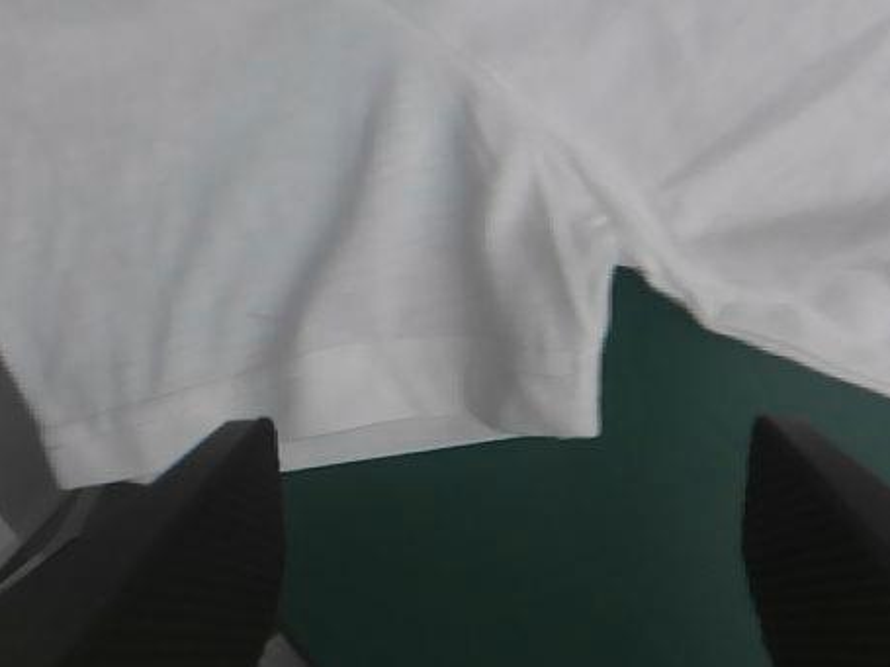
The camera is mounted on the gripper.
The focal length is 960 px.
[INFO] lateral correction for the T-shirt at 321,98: Left
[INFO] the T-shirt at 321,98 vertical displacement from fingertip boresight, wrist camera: Up 12 mm
